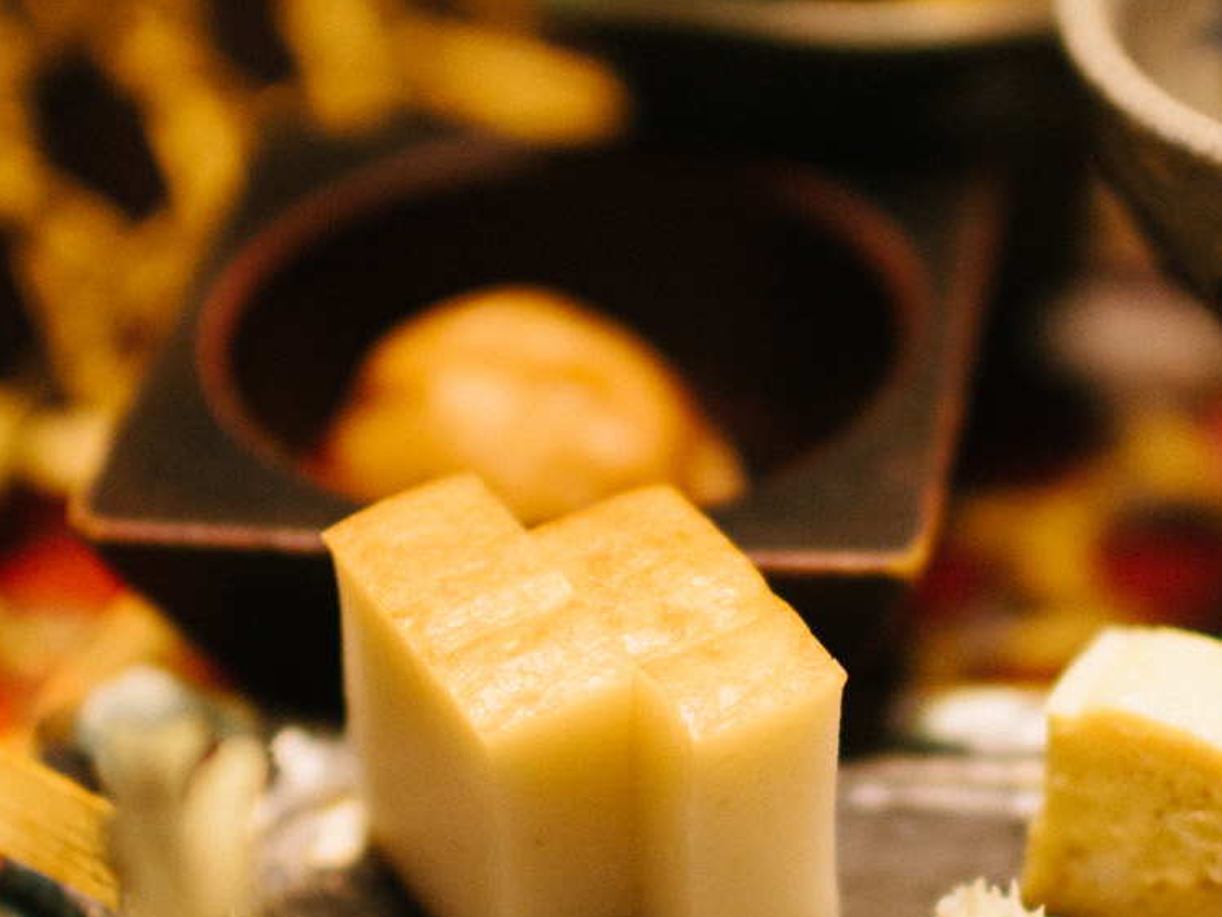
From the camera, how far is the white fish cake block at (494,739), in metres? 0.213 metres
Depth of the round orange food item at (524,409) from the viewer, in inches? 10.6 inches
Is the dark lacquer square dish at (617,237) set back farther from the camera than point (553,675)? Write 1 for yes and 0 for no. 1
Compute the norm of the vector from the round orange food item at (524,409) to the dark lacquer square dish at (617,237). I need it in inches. 1.5 inches
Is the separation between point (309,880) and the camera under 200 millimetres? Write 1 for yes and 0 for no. 0
